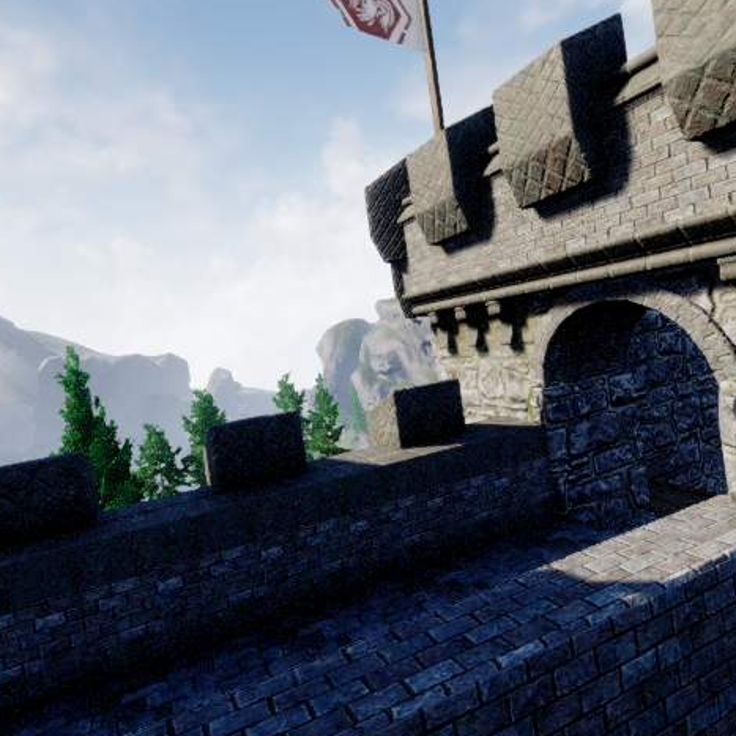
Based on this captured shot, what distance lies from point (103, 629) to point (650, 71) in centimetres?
931

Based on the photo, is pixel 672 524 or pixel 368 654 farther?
pixel 672 524

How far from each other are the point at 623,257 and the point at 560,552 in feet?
14.5

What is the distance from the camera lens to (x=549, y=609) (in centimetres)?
466

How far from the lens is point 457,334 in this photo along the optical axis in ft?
36.2

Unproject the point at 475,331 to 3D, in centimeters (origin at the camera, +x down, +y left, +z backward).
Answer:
(-76, -214, -1030)

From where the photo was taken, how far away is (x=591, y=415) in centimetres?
947

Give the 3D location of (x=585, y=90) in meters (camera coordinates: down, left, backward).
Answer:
(-3.63, -2.82, -6.57)

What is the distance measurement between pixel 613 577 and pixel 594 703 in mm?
1109

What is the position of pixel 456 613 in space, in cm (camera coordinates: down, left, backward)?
(222, -79, -475)

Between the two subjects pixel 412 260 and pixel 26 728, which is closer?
pixel 26 728

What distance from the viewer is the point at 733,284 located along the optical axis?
19.5 feet

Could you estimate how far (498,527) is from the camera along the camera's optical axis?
8.58m

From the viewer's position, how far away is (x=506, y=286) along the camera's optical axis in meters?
8.96

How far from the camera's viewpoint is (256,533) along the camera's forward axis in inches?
268

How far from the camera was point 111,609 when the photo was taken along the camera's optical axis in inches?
238

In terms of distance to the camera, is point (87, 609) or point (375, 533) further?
point (375, 533)

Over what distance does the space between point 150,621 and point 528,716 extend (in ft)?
14.7

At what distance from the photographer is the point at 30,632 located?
18.6 feet

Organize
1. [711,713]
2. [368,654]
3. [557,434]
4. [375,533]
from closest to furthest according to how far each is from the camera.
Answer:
[368,654] < [711,713] < [375,533] < [557,434]

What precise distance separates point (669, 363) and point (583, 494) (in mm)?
5546

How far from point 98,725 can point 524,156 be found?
8.71m

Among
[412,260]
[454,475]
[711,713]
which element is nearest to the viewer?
[711,713]
